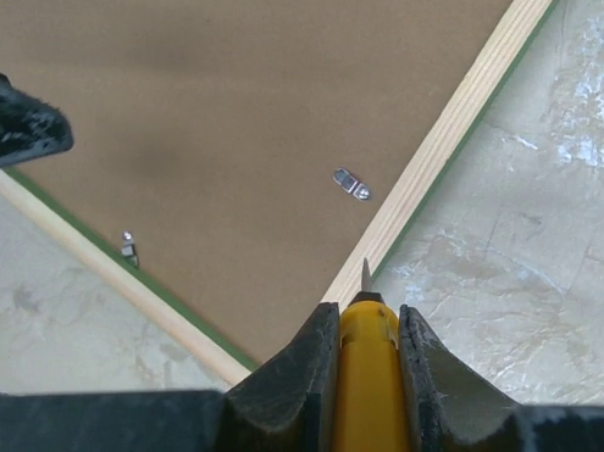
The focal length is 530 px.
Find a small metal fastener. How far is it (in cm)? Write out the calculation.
Position in the image: (349, 183)
Edge pixels: (335, 171), (368, 199)
Size in pixels = √((368 − 335)² + (199 − 171)²) = 43 px
Actual size ≈ 2.2 cm
Distance = focal length × actual size / size in pixels = 530 × 2.2 / 43 = 27.1 cm
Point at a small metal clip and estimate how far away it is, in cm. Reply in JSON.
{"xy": [131, 256], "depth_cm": 31.6}
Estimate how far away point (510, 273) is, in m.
0.268
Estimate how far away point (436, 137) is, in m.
0.255
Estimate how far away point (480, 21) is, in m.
0.254
